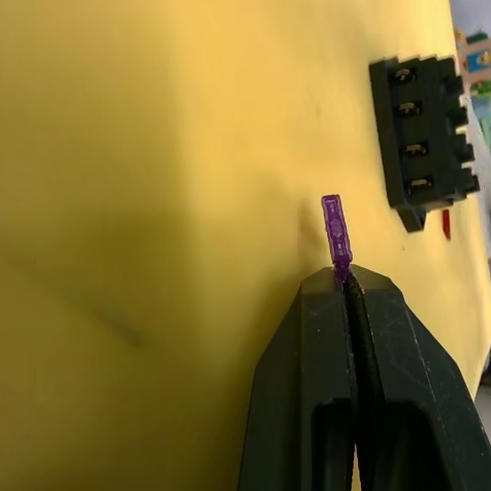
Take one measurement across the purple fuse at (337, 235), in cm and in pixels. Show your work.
Physical size ≈ 2.1 cm
Edge pixels: (330, 195), (346, 280)
Apparent size = √((346 − 330)² + (280 − 195)²) = 86 px
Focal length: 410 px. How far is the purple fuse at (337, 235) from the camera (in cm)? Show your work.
Depth = focal length × physical size / apparent size = 410 × 2.1 / 86 = 10.0 cm
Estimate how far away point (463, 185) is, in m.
0.17
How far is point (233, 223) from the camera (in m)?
0.09
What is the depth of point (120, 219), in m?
0.07
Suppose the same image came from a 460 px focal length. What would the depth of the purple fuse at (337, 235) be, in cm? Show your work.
Depth = focal length × physical size / apparent size = 460 × 2.1 / 86 = 11.2 cm
